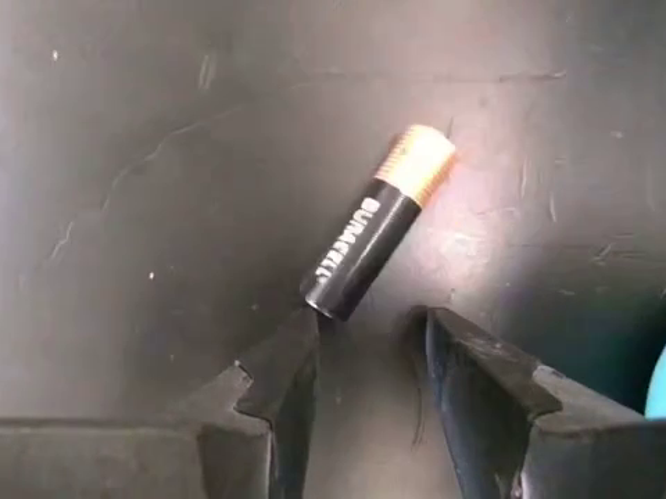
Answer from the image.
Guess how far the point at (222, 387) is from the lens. about 6.7cm
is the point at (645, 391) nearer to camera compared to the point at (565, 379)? no
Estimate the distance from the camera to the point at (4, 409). about 11.6cm
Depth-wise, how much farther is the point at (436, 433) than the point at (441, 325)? about 2.7cm
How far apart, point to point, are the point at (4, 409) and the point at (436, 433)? about 11.5cm
